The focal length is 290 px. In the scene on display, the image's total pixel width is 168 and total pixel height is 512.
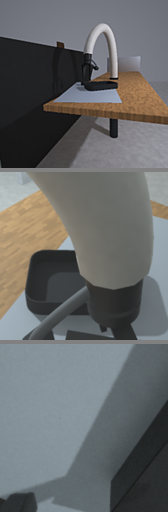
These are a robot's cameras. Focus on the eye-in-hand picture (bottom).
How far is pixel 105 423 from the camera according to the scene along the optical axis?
6.12 inches

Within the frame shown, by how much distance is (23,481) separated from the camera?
0.634 ft

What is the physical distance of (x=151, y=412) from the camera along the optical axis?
14.7 cm

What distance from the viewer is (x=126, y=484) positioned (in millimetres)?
156

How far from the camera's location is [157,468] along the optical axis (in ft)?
0.451

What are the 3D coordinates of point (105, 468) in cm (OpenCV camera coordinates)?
(1.3, 2.5, 17.9)

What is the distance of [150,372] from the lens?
0.133 metres

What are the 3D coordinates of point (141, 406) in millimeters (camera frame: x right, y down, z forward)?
(29, -11, 146)

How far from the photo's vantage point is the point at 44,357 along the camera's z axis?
0.135 metres

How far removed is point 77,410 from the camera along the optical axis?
0.498ft

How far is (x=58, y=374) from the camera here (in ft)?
0.458

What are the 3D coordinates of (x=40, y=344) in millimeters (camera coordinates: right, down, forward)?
(-18, -36, 131)
